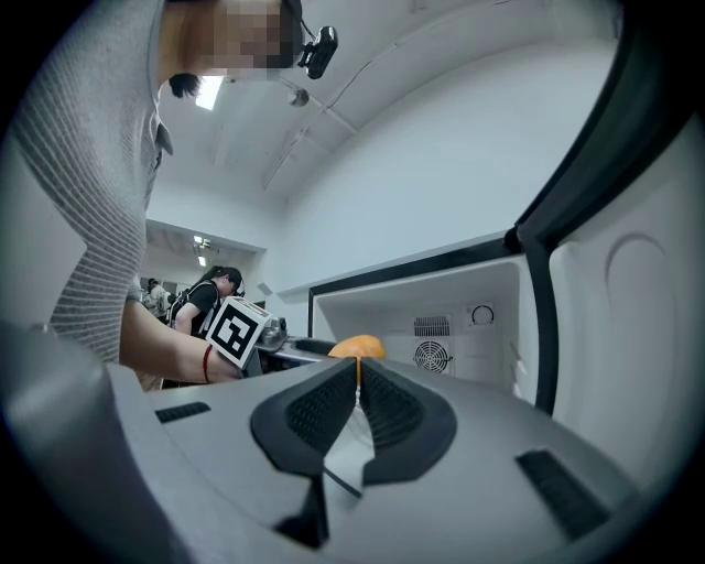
Looking at this photo, would you say the spot at pixel column 242, row 144 is nearer to the camera than the spot at pixel column 247, row 170? -> Yep
The spot at pixel column 479, row 305 or the spot at pixel column 238, row 246: which one is farther away from the camera? -> It would be the spot at pixel column 238, row 246.
Report the depth value at the spot at pixel column 306, row 246. In centimetres, please. -> Depth: 178 cm.
